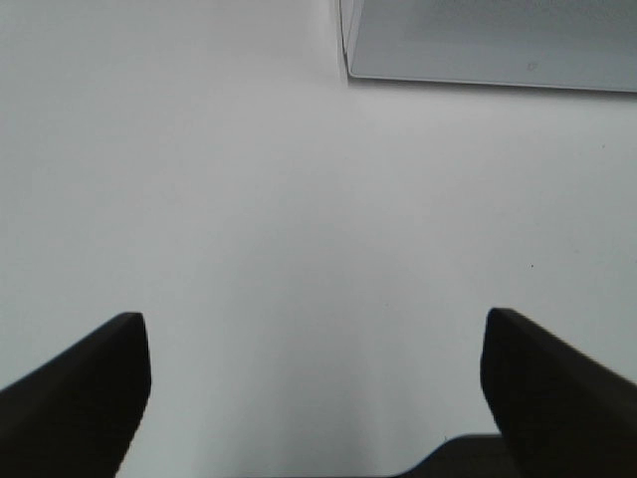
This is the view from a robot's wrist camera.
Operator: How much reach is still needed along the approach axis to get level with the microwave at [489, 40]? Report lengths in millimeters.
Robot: 339 millimeters
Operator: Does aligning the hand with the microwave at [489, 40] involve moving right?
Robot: Yes
